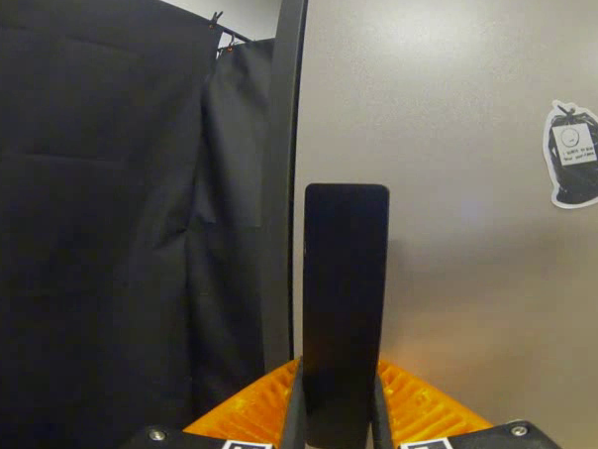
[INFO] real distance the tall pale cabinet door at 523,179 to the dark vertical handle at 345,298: 96 millimetres.
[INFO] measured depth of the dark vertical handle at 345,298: 109 millimetres.
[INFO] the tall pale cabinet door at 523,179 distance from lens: 111 millimetres.
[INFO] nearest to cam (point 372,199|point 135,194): Point 372,199.
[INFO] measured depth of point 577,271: 100 millimetres.
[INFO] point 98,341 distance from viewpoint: 585 millimetres.
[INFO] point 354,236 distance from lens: 107 millimetres.
